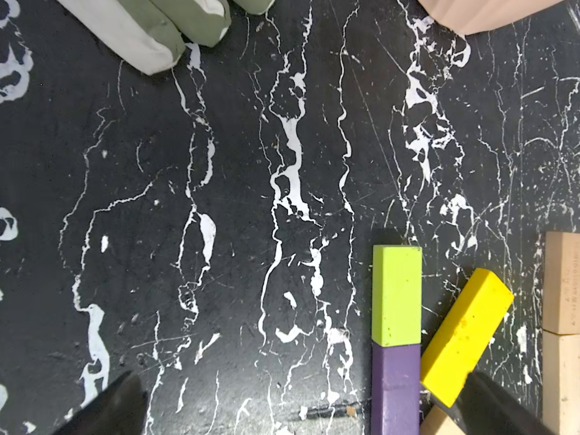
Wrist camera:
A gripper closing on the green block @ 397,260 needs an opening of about 3.3 cm.
